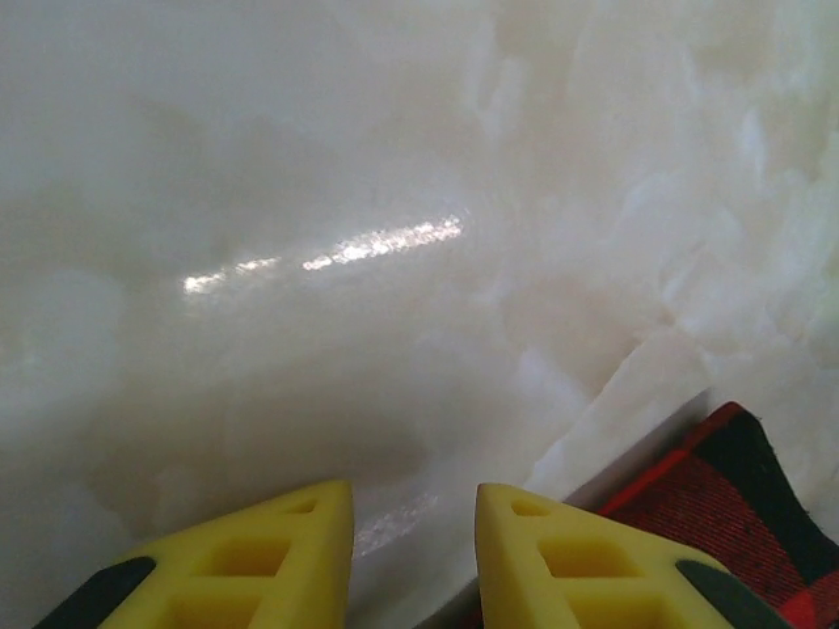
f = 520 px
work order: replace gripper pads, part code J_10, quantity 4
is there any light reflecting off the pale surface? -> yes, there is
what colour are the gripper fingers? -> yellow, with dark parts
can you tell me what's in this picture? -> two yellow gripper fingers over a shiny, marbled cream and white surface, with a red and black piece of fabric at the lower right.
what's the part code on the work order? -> J_10
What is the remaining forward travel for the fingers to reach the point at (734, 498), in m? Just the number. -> 0.020
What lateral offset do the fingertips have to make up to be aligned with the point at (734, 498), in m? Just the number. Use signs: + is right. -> 0.075
